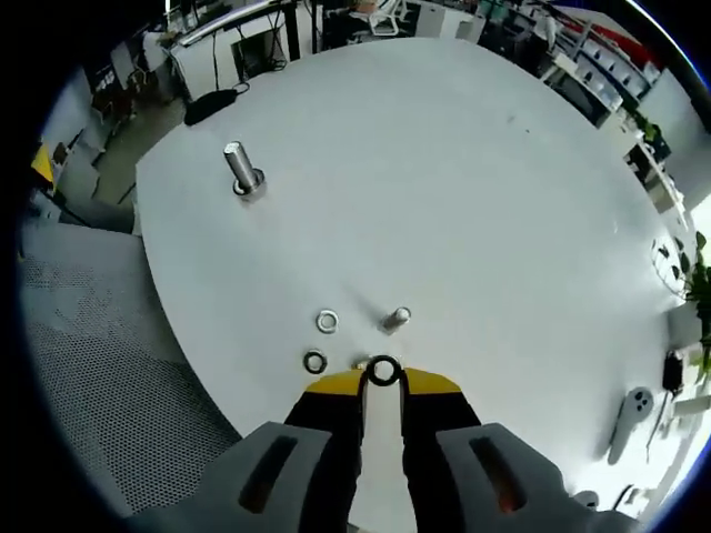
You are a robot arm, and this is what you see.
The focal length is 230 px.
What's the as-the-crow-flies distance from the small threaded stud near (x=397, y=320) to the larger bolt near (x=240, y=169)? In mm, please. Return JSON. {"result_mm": 185}
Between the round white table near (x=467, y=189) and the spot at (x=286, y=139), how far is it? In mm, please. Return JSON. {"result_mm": 224}
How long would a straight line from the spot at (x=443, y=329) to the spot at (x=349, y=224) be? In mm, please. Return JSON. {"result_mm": 122}
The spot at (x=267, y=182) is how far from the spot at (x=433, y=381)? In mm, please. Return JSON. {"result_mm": 237}
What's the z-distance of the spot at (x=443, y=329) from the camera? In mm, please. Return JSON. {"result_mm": 184}
